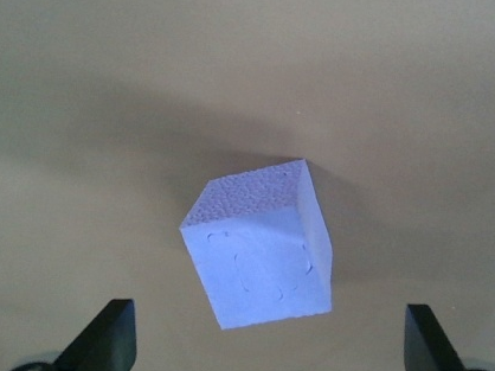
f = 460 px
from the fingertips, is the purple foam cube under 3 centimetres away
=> Nope
